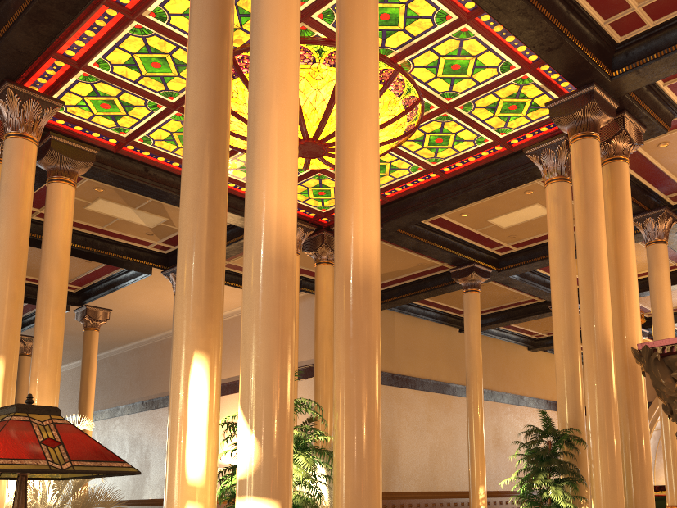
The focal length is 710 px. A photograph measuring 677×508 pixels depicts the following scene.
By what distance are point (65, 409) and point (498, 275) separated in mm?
17779

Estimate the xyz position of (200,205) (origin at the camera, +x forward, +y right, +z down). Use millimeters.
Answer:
(5465, -1018, -343)

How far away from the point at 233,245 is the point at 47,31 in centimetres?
626

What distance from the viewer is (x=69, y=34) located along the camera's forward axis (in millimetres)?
8413

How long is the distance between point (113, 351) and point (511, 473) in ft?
45.1

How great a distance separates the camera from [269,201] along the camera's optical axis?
15.8ft

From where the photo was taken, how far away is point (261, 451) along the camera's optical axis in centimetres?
427

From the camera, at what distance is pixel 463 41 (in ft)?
27.7

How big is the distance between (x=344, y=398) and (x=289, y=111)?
6.59 ft

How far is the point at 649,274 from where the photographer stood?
12.0m

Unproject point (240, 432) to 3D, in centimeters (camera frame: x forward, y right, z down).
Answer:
(439, -60, 111)

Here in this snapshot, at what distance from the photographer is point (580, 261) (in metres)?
8.29

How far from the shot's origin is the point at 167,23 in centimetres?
828

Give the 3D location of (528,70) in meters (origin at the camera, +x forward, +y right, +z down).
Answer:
(8.85, 2.26, -2.18)

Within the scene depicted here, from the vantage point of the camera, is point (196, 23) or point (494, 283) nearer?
point (196, 23)

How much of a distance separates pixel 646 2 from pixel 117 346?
65.9 ft

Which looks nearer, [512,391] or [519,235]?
[519,235]

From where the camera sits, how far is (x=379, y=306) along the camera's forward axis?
17.3 feet

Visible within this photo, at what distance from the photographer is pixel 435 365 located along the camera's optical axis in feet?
63.5

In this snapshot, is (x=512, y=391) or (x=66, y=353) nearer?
(x=512, y=391)

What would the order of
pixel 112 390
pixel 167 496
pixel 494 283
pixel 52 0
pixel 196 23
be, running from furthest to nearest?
pixel 112 390 → pixel 494 283 → pixel 52 0 → pixel 196 23 → pixel 167 496

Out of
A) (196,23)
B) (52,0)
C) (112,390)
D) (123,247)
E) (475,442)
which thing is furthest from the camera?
(112,390)

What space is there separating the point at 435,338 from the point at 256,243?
15458 millimetres
